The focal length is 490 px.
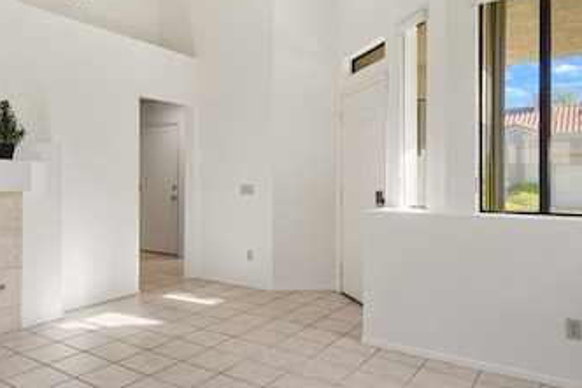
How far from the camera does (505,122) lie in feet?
11.9

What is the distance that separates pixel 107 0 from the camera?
17.5ft

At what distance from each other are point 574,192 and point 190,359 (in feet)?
8.77

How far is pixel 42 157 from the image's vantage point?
3.82 meters

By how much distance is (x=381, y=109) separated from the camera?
476 centimetres

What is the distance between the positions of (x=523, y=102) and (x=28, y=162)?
3.58m

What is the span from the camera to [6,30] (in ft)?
12.0

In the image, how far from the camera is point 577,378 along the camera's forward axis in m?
3.32

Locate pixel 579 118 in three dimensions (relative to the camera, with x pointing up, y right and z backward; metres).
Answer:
(0.47, 1.71, -3.44)

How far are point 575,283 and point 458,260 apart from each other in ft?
2.05

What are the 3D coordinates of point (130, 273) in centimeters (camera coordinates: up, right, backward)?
(-84, -171, -499)

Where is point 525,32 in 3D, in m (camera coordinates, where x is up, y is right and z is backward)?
(1.06, 1.47, -3.57)

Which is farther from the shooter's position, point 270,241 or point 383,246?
point 270,241

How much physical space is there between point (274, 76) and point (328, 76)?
0.63 metres

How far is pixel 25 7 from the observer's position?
3.80m

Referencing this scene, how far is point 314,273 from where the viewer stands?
5.66 meters

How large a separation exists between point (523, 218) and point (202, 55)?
3914 mm

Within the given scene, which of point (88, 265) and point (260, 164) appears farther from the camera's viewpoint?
point (260, 164)

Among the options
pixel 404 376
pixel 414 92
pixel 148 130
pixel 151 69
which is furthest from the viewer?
pixel 148 130

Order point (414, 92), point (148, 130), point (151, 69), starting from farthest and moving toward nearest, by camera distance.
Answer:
point (148, 130)
point (151, 69)
point (414, 92)

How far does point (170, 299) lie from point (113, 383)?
210 cm

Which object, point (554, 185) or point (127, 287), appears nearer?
point (554, 185)

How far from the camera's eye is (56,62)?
4.10 meters
